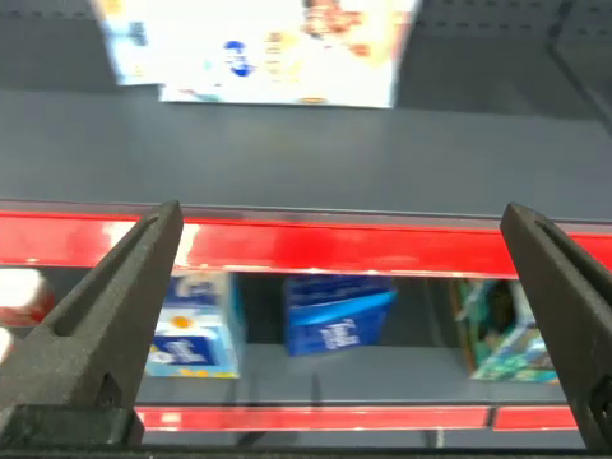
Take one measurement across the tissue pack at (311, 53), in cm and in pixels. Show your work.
True span ≈ 20.1 cm
Opposite edges: (156, 53), (402, 53)
Apparent span = 402 - 156 = 246 px
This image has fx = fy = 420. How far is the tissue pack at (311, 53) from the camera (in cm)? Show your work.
Depth = focal length · true span / apparent span = 420 · 20.1 / 246 = 34.3 cm
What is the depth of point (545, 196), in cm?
32.6
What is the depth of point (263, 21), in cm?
32.2
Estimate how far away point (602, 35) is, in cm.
49.5
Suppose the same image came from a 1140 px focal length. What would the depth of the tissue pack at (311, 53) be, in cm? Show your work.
Depth = focal length · true span / apparent span = 1140 · 20.1 / 246 = 93.1 cm
